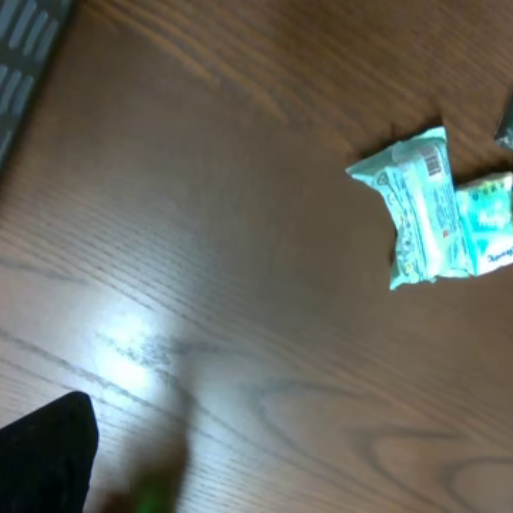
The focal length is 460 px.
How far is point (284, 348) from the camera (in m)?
0.39
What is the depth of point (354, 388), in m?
0.41
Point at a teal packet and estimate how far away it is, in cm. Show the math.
Pixel: (405, 171)
Endpoints: (394, 144), (421, 281)
Size in pixels = sqrt((421 - 394)^2 + (281 - 144)^2) = 140 px
Real size: about 10.8 cm
Depth = focal length * real size / size in pixels = 460 * 10.8 / 140 = 35.5 cm
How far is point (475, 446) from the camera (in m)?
0.45
